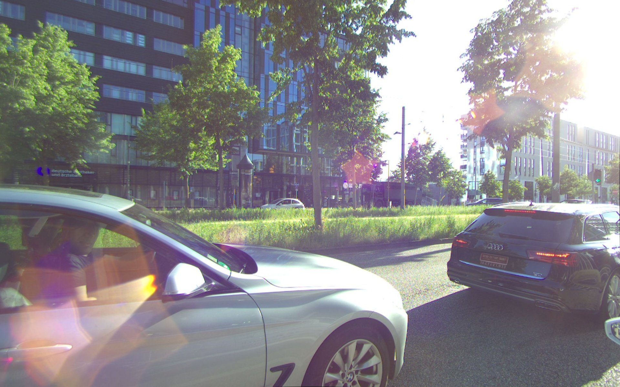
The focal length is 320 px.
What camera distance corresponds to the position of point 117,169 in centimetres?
3781

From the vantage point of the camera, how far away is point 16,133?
21241 millimetres

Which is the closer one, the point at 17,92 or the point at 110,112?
the point at 17,92

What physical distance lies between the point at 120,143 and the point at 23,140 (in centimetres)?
1488

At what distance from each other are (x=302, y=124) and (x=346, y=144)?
42.2ft

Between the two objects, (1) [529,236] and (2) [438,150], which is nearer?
(1) [529,236]

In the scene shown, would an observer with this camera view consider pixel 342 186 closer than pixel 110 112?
No

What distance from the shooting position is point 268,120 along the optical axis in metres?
9.07

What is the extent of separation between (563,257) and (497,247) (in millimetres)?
660

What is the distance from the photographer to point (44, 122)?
593 inches

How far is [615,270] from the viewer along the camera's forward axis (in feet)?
13.6

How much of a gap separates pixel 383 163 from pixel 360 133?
15838 mm

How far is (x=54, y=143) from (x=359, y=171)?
2750 cm

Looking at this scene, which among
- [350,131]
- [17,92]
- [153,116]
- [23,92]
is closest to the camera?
[17,92]

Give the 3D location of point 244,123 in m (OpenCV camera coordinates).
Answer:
(-3.94, -4.09, 18.59)

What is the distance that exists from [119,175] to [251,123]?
27.0m

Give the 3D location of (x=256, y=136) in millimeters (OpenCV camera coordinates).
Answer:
(-3730, -3774, 21124)

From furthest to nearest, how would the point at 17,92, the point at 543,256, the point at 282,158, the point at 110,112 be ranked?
the point at 282,158, the point at 110,112, the point at 17,92, the point at 543,256

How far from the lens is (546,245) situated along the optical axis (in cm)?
370

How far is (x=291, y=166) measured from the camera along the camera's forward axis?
55.3 meters

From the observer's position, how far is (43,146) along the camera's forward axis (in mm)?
23963

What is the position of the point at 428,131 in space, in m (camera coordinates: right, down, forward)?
(16.00, -8.57, 43.87)

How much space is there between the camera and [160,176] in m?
40.2
